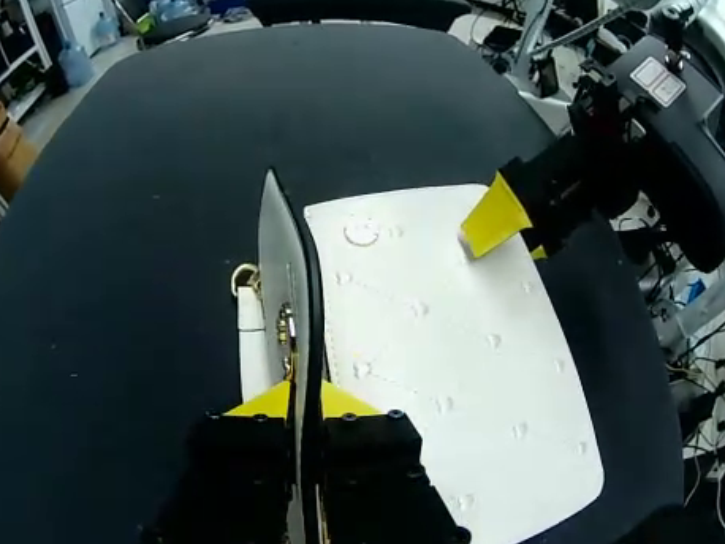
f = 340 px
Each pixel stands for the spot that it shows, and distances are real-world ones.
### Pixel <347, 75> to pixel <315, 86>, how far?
Approx. 0.053 m.

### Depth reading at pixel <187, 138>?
Approx. 0.291 m.

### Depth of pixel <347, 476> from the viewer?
Approx. 0.071 m.

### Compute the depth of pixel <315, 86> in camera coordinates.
Approx. 0.355 m.

